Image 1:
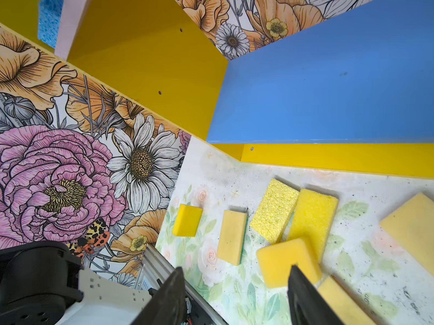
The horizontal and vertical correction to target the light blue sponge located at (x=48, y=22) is 20.1 centimeters left and 13.5 centimeters up.
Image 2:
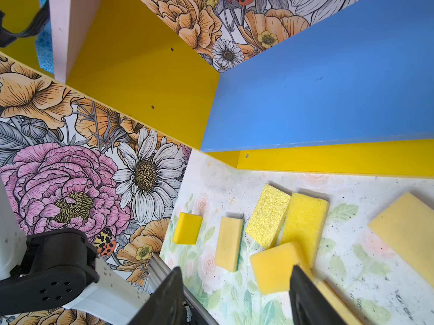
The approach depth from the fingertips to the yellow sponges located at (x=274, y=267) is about 16.7 centimeters.
